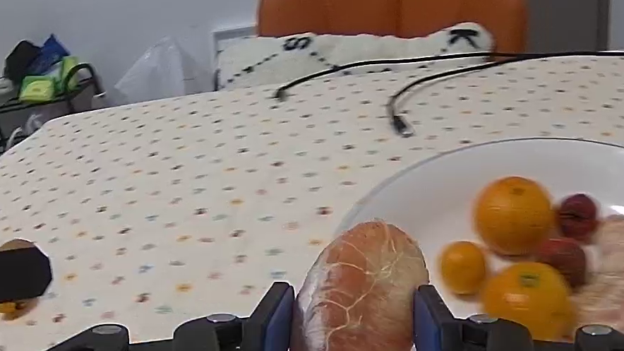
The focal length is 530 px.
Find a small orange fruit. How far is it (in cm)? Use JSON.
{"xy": [461, 262], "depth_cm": 23.9}
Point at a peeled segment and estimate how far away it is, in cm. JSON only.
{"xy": [351, 332], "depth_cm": 12.0}
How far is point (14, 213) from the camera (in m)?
0.39
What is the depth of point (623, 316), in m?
0.20
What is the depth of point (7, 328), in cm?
26.0
